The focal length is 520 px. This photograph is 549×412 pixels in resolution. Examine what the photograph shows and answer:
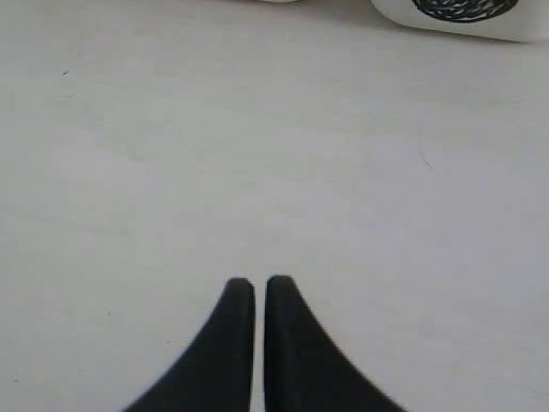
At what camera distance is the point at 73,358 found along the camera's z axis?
1.049 feet

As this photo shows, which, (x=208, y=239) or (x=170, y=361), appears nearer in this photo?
(x=170, y=361)

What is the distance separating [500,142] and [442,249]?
0.277 ft

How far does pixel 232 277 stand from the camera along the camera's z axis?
1.058 ft

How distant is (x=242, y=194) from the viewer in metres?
0.352

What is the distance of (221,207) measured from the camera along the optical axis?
350mm

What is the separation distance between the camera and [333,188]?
342mm

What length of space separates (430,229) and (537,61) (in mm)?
148

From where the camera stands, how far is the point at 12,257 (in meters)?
0.360

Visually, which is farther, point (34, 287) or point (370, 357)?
point (34, 287)

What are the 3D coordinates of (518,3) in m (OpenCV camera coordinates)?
(0.155, -0.128, 0.332)

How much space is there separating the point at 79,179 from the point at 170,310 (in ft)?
0.419

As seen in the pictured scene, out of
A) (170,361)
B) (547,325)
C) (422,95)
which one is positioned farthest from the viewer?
(422,95)

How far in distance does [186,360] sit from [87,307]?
10.78 inches

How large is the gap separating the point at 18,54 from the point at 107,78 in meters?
0.099

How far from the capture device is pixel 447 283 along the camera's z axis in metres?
0.302

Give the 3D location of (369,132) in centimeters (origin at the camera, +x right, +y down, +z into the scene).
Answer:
(6.5, -5.0, 35.7)

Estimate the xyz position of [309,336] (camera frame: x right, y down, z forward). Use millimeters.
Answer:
(6, 22, 91)

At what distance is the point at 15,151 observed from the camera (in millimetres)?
403

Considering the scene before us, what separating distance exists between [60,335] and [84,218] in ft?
0.261

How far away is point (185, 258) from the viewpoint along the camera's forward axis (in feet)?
1.106

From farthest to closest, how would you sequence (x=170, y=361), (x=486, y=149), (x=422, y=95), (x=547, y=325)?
1. (x=422, y=95)
2. (x=486, y=149)
3. (x=170, y=361)
4. (x=547, y=325)

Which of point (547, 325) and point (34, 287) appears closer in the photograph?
point (547, 325)
